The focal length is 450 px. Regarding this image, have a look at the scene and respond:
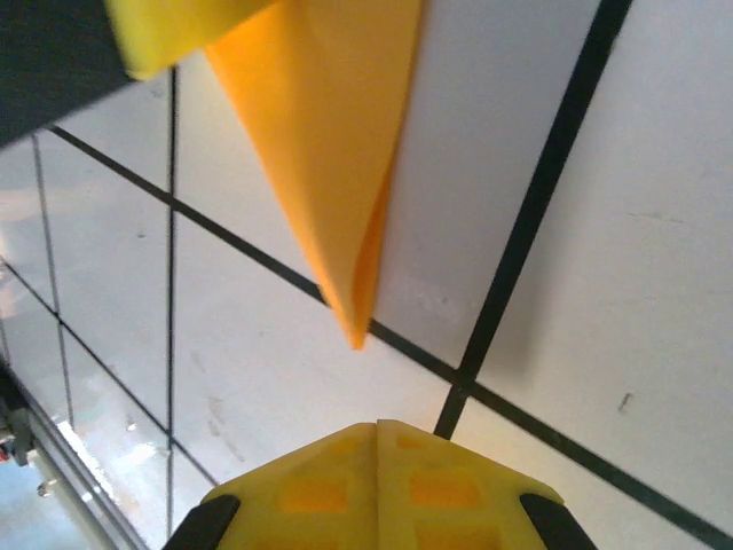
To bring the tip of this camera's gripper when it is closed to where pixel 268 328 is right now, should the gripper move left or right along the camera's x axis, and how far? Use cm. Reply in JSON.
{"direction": "left", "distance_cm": 2.8}

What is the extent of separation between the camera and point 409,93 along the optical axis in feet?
0.260

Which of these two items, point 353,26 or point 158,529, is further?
point 158,529

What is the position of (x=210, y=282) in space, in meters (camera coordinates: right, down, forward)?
(-0.046, 0.001, 0.134)

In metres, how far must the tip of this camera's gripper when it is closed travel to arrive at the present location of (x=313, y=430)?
0.034

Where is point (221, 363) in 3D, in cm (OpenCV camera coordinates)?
(-4.5, 2.6, 14.2)

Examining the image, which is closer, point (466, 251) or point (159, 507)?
point (466, 251)

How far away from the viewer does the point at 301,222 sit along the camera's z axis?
0.330 ft

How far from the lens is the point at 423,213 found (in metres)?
0.084

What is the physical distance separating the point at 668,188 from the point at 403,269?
46 millimetres

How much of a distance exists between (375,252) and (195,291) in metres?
0.073

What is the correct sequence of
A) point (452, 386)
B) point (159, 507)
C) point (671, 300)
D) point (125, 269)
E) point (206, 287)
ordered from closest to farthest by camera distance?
point (671, 300), point (452, 386), point (206, 287), point (125, 269), point (159, 507)

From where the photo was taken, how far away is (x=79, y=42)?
0.064 m

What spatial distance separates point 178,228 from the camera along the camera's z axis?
0.136m

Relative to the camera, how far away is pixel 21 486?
0.349 m

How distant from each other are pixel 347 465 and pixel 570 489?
4.1 cm

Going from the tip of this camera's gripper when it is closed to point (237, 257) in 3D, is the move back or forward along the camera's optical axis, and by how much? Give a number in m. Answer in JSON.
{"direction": "forward", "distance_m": 0.029}

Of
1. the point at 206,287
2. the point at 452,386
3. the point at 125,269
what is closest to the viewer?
the point at 452,386

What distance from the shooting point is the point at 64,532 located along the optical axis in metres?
0.341

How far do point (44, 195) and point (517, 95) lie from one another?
0.209 meters

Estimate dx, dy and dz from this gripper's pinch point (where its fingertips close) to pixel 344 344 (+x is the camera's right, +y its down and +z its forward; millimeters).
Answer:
(-7, -19, 13)

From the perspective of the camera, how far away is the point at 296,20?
0.085 metres

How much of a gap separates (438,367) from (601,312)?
3.3 cm

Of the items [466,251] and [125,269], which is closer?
[466,251]

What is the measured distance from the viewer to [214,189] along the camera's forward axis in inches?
4.74

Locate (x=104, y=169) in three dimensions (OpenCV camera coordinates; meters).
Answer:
(-0.090, -0.038, 0.155)

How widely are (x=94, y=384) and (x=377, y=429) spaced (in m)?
0.193
